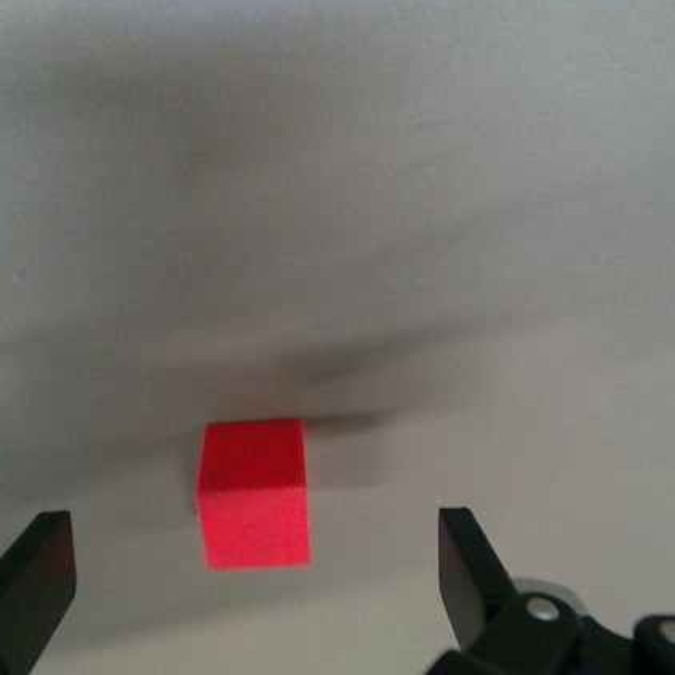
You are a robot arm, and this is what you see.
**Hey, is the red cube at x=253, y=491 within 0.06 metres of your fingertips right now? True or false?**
True.

